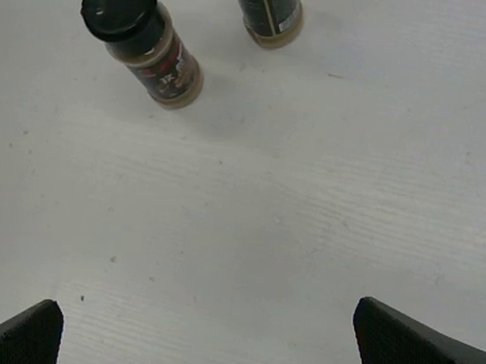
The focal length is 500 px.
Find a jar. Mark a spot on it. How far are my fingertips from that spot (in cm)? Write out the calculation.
Where the fingertips would meet: at (208, 300), depth ~ 14.9 cm
Jar: at (122, 13), depth ~ 24.9 cm
Forward = object depth - fingertip depth = 24.9 - 14.9 = 10.0 cm
Right of the fingertips ~ -4.4 cm
Down from the fingertips ~ -13.2 cm
Distance = sqrt(forward**2 + right**2 + down**2) = sqrt(10.0**2 + (-4.4)**2 + (-13.2)**2) = 17.1 cm
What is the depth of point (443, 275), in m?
0.299
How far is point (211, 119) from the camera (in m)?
0.343
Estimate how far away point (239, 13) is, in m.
0.346
